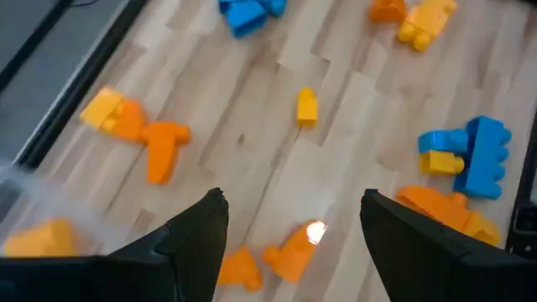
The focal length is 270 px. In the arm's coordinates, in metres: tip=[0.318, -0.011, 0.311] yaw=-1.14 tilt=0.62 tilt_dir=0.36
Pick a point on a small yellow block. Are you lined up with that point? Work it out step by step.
Small yellow block: at (439, 162)
Spot straight below the gripper: (269, 221)
Offset right in the image ≈ 0.259 m
Offset up in the image ≈ 0.085 m
Image right, in the arm's axes = (cos(yaw), sin(yaw)) = (cos(-1.14), sin(-1.14)) = (0.418, -0.909)
Image up, in the arm's axes = (-sin(yaw), cos(yaw)) = (0.909, 0.418)
Move = offset right × image right + offset up × image up = 0.259 × (0.418, -0.909) + 0.085 × (0.909, 0.418) = (0.186, -0.200) m
Goal = tip + move = (0.318, -0.011) + (0.186, -0.200) = (0.504, -0.211) m
Distance to move = √(0.186² + (-0.200)²) = 0.273 m
Lined up (within 0.02 m)? 0.273 ≥ 0.02, so no
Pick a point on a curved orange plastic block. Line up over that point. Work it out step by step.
Curved orange plastic block: at (239, 272)
Spot straight below the gripper: (269, 221)
Offset right in the image ≈ -0.042 m
Offset up in the image ≈ -0.069 m
Image right, in the arm's axes = (cos(yaw), sin(yaw)) = (cos(-1.14), sin(-1.14)) = (0.418, -0.909)
Image up, in the arm's axes = (-sin(yaw), cos(yaw)) = (0.909, 0.418)
Move = offset right × image right + offset up × image up = -0.042 × (0.418, -0.909) + (-0.069) × (0.909, 0.418) = (-0.080, 0.009) m
Goal = tip + move = (0.318, -0.011) + (-0.080, 0.009) = (0.238, -0.002) m
Distance to move = √((-0.080)² + 0.009²) = 0.081 m
Lined up already (within 0.02 m)? 0.081 ≥ 0.02, so no
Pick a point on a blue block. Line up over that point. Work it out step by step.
Blue block: at (483, 172)
Spot straight below the gripper: (269, 221)
Offset right in the image ≈ 0.328 m
Offset up in the image ≈ 0.069 m
Image right, in the arm's axes = (cos(yaw), sin(yaw)) = (cos(-1.14), sin(-1.14)) = (0.418, -0.909)
Image up, in the arm's axes = (-sin(yaw), cos(yaw)) = (0.909, 0.418)
Move = offset right × image right + offset up × image up = 0.328 × (0.418, -0.909) + 0.069 × (0.909, 0.418) = (0.200, -0.269) m
Goal = tip + move = (0.318, -0.011) + (0.200, -0.269) = (0.518, -0.280) m
Distance to move = √(0.200² + (-0.269)²) = 0.335 m
Lined up already (within 0.02 m)? 0.335 ≥ 0.02, so no
